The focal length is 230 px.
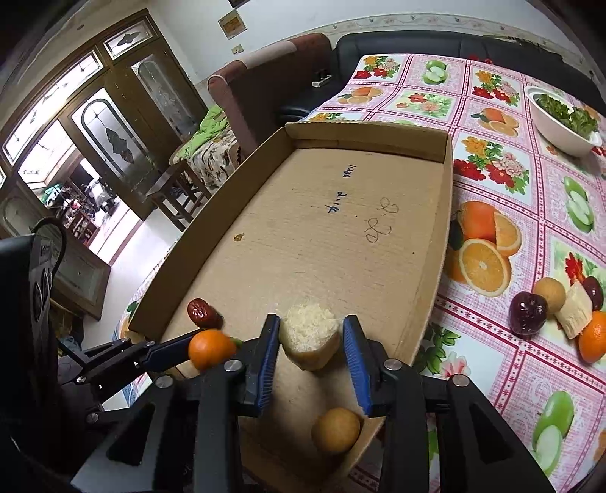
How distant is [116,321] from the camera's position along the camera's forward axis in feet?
5.021

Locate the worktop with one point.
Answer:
(530, 235)

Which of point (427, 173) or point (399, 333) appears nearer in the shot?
point (399, 333)

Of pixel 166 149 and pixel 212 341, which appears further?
pixel 166 149

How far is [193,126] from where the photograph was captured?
8.218 feet

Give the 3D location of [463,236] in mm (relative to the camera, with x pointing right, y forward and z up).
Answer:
(121, 154, 20)

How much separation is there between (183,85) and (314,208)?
3.329 meters

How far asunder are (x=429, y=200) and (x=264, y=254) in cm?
15.2

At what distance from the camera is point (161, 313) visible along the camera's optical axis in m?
0.187

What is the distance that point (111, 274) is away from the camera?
2.009 metres

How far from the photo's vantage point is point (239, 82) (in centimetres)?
90.5

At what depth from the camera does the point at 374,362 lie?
7.9 centimetres

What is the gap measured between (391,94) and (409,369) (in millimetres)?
427

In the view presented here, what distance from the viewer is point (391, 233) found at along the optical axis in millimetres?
172

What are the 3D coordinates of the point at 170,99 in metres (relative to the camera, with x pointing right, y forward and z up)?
(-1.774, 2.042, 2.050)

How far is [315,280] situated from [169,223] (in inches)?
92.08

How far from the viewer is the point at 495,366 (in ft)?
0.325

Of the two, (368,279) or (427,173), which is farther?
(427,173)

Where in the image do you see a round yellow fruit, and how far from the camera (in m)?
[336,429], 0.095 m
